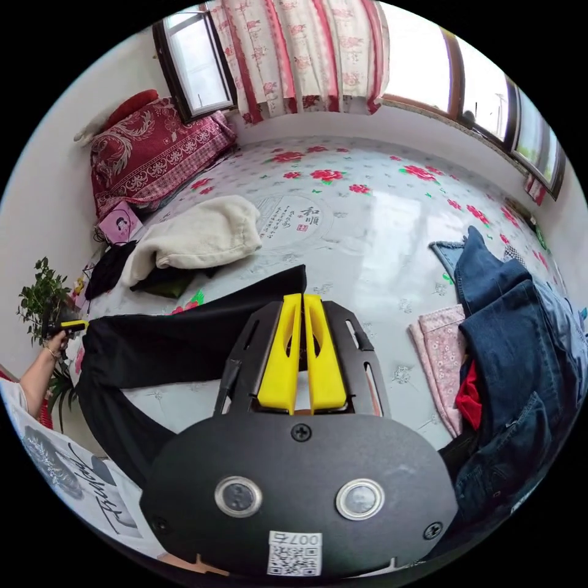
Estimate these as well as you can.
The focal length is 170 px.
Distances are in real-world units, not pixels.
[request] Between the spot at 284,165 and the spot at 417,213, how far is it? No need to be exact. Reply in plain English.
[reply] Estimated: 22 inches.
[request] Say the depth of the spot at 417,213. No need to be exact. Reply in plain English.
[reply] The camera is 15 inches from the spot at 417,213.
[request] Now find how far the spot at 421,356 is from the spot at 159,206. No need to be exact. Reply in plain English.
[reply] That's roughly 45 inches.
[request] Which is closer: the spot at 165,211, the spot at 353,384? Reply in plain English.
[reply] The spot at 353,384 is the nearer one.
[request] how far is the spot at 165,211 from the spot at 390,342 in real life
No need to be exact. Reply in plain English.
[reply] That's roughly 39 inches.
[request] What's the camera depth reading for the spot at 284,165? No need to be exact. Reply in plain English.
[reply] Depth: 24 inches.
[request] Report the depth value at the spot at 159,206. No need to be exact. Reply in plain English.
[reply] 25 inches from the camera.
[request] Depth to the spot at 421,356, please. No need to be exact. Reply in plain English.
[reply] Its depth is about 9 inches.
